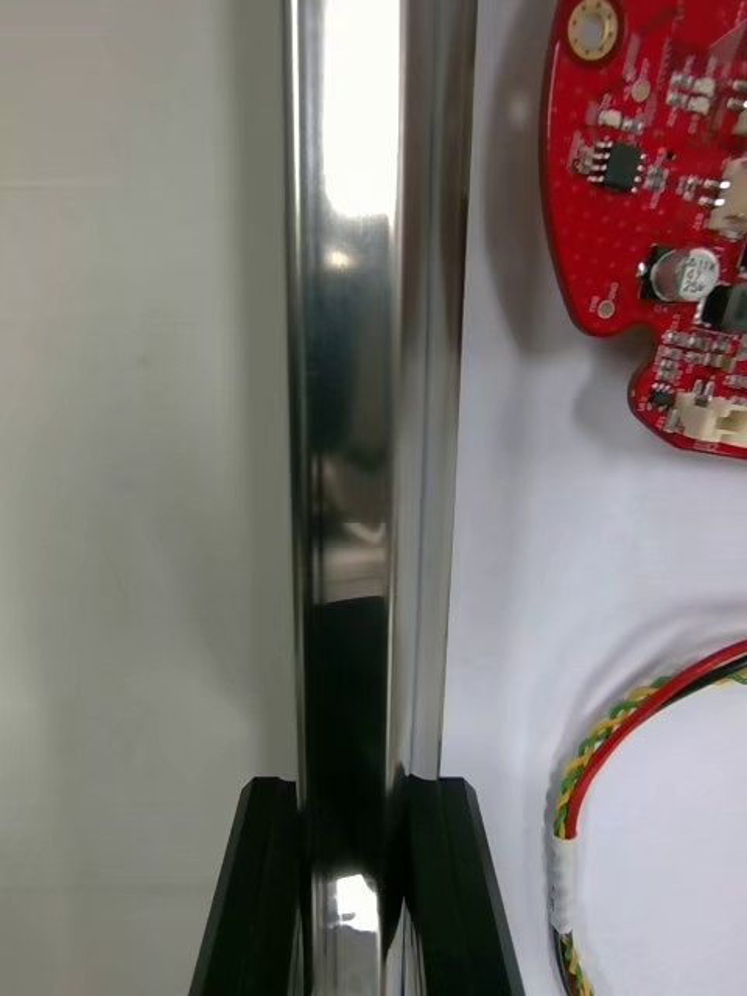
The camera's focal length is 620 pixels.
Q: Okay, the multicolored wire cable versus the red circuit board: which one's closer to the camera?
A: The red circuit board
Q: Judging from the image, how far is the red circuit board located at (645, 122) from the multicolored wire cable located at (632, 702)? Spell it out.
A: Four inches
